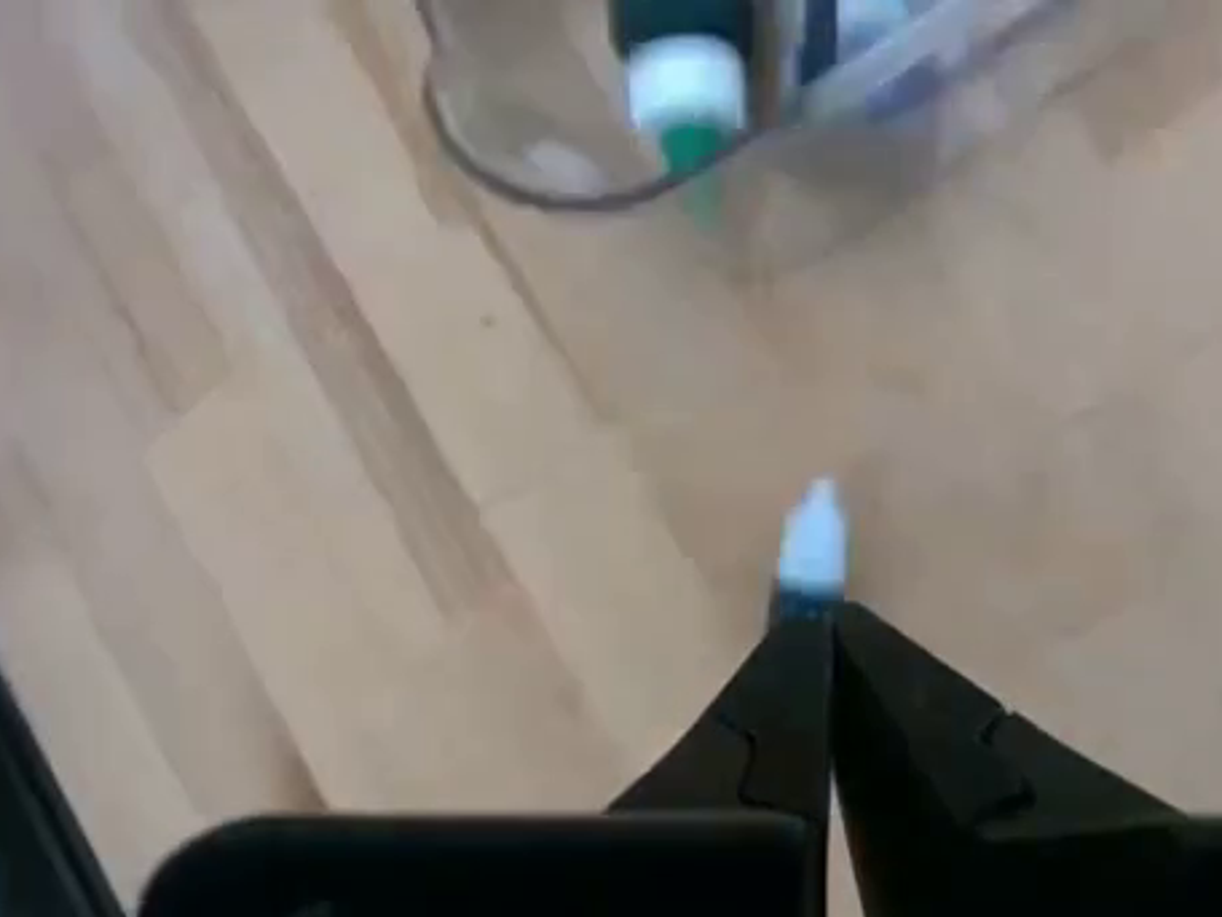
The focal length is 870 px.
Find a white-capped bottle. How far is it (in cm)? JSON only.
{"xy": [813, 545], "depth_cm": 21.2}
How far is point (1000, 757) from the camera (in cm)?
6.6
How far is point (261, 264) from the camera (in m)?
0.247
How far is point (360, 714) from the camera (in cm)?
25.1
